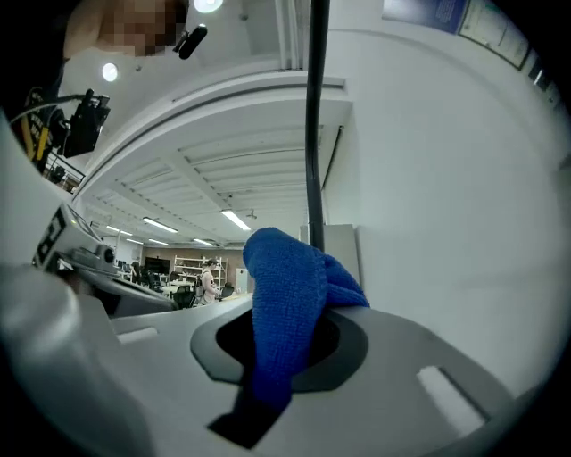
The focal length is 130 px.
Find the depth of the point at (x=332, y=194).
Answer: Around 157.4cm.
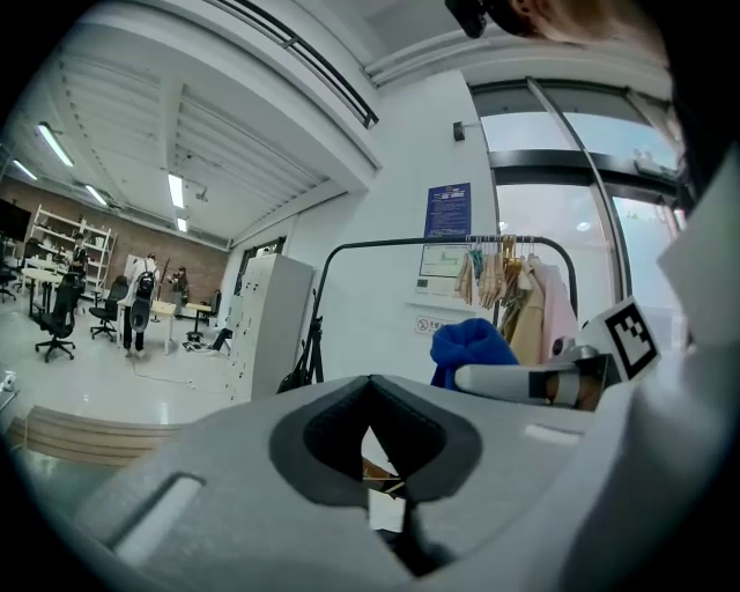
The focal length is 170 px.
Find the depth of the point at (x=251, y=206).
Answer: Around 255.0cm.
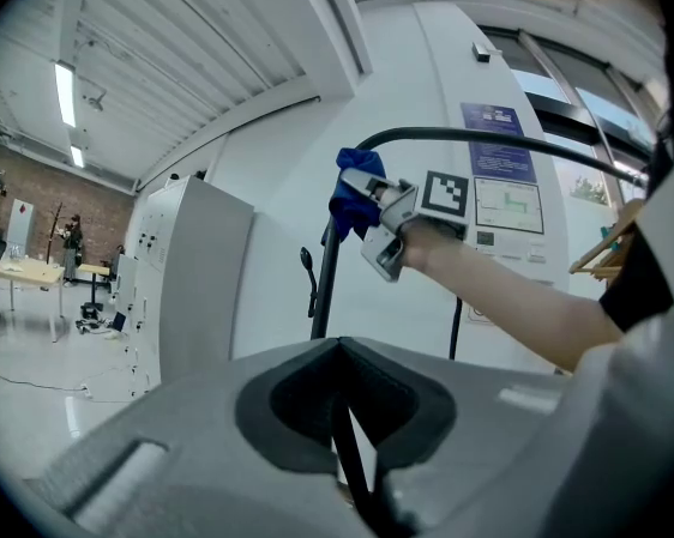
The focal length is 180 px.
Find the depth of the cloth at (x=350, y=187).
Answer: Around 24.9cm.
